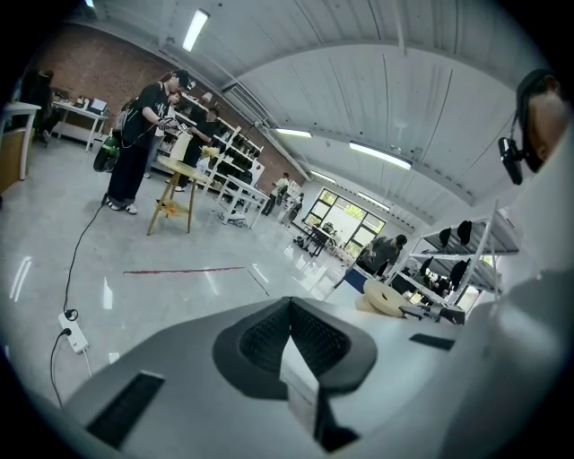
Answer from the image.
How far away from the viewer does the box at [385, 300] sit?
approx. 374 millimeters
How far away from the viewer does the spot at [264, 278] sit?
approx. 1614 millimeters
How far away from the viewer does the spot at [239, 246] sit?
approx. 1957 millimeters
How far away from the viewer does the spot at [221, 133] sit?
approx. 2827 millimeters
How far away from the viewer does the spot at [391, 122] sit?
approx. 1444 millimeters
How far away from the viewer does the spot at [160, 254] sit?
approx. 947 millimeters
